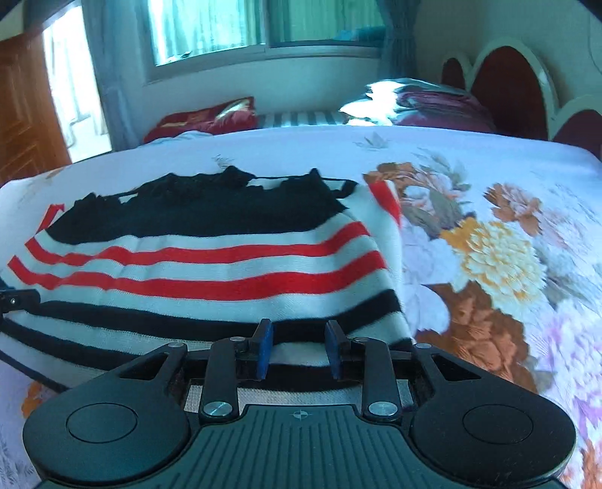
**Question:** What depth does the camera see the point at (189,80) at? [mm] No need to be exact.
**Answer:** 1430 mm

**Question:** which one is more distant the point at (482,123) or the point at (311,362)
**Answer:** The point at (482,123)

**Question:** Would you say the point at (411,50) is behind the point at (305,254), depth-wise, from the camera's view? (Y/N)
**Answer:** Y

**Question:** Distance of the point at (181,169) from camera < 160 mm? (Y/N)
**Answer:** N

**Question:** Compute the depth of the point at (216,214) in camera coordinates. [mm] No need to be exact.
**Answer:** 258 mm

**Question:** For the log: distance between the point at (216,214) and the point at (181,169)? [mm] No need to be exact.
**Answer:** 181 mm

